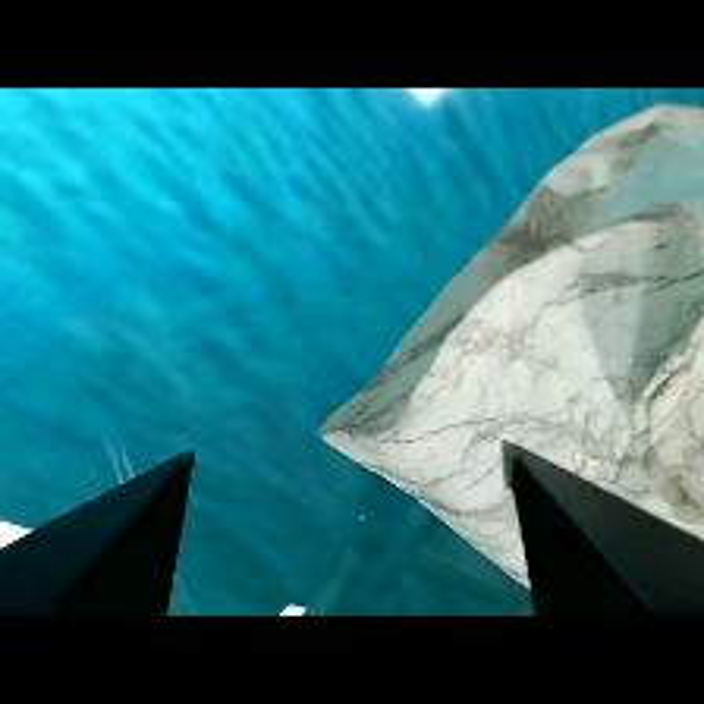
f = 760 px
Question: In terms of depth, which comes first from the camera: pixel (x=259, y=529) or pixel (x=80, y=491)? Tell me briefly.
Answer: Pixel (x=80, y=491), it seems.

Question: Find the real distance, not the image one, between pixel (x=202, y=526) and pixel (x=196, y=504). Tell me briefly.
Answer: Roughly 1.1 cm.

Question: Measure the straight-line distance from pixel (x=80, y=491) to pixel (x=253, y=306). Tell me briefly.
Answer: About 8.2 cm.

